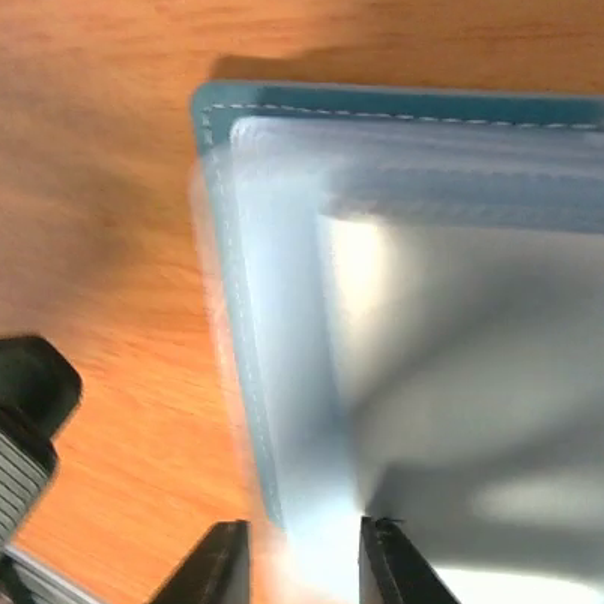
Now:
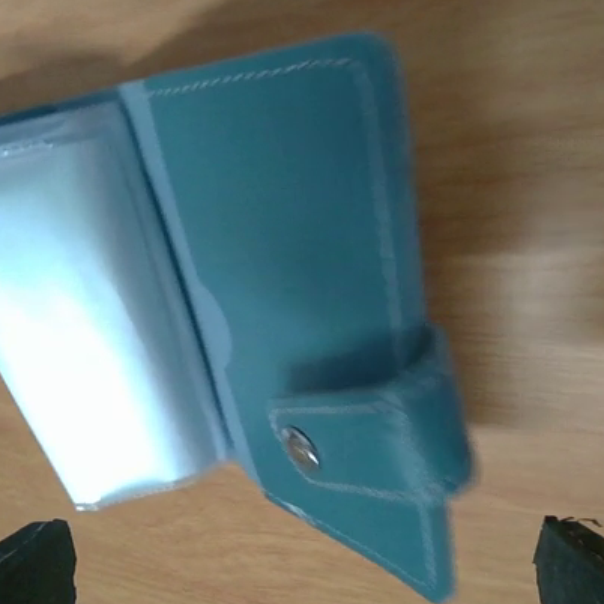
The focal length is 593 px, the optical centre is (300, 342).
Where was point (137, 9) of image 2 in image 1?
out of view
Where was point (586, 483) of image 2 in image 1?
out of view
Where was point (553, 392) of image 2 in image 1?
out of view
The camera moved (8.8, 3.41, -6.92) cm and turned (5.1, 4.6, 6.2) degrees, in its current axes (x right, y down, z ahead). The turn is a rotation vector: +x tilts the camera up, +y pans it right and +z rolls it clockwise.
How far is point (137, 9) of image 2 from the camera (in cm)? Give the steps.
Same point in image 1: out of view, so can't triangulate
Depth by eye ~ 12.0 cm
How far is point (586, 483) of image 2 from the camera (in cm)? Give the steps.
Same point in image 1: out of view, so can't triangulate
Depth by eye ~ 13.4 cm
